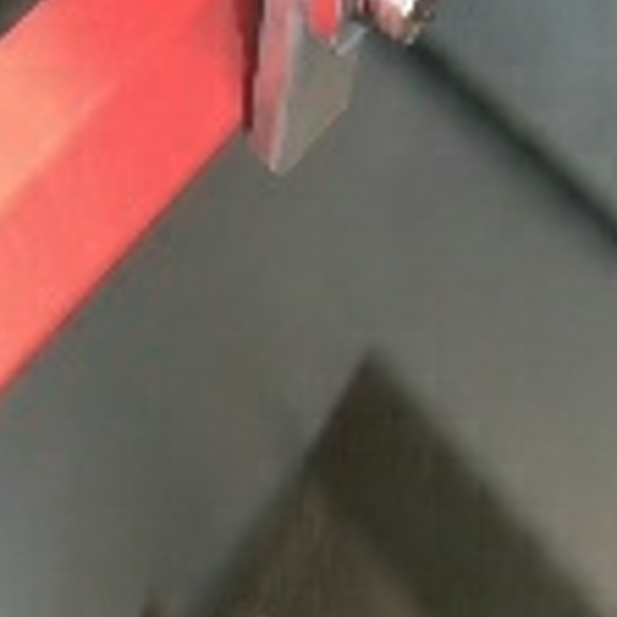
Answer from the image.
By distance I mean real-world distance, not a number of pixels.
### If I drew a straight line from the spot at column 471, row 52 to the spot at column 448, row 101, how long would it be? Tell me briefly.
Approximately 0.7 inches.

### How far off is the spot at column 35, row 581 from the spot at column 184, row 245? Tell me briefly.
Somewhere around 4.3 inches.

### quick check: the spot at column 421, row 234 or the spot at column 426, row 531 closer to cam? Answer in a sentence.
The spot at column 426, row 531 is the nearer one.

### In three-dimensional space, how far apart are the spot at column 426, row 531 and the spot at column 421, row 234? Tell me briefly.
Estimated: 4.0 inches.

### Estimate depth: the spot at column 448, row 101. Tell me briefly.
Somewhere near 15.0 inches.

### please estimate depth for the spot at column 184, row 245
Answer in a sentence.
It's 13.2 inches away.

